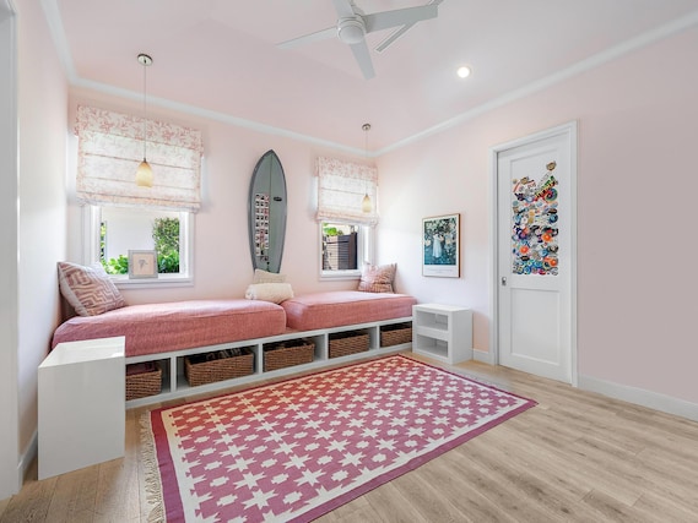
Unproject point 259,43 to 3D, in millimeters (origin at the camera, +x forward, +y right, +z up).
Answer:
(2706, -735, 1791)

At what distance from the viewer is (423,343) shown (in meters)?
3.99

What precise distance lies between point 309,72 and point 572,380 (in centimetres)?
365

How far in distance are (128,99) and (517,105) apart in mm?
3803

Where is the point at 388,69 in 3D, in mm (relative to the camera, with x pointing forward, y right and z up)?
(3129, 373, 1831)

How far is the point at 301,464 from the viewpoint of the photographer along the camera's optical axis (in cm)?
174

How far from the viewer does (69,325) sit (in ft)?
7.52

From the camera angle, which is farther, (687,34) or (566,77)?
(566,77)

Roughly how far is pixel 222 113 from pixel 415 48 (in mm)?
2148

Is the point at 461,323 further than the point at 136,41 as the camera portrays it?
Yes

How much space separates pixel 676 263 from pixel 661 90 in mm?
1269

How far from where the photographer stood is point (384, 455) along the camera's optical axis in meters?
1.83

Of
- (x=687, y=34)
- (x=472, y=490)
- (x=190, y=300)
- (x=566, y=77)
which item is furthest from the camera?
(x=190, y=300)

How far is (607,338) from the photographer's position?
2645 mm

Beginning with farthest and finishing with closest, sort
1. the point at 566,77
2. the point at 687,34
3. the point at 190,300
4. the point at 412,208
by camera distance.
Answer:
1. the point at 412,208
2. the point at 190,300
3. the point at 566,77
4. the point at 687,34

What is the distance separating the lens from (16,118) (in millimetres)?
1555

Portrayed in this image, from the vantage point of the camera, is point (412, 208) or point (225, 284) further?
point (412, 208)

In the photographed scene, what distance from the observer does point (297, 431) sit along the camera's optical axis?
2086 millimetres

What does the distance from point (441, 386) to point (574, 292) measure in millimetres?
1404

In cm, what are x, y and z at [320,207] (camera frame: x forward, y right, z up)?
(440, -38, 72)

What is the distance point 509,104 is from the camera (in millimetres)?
3302

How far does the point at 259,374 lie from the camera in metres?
3.02

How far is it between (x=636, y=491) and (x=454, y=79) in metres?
3.34
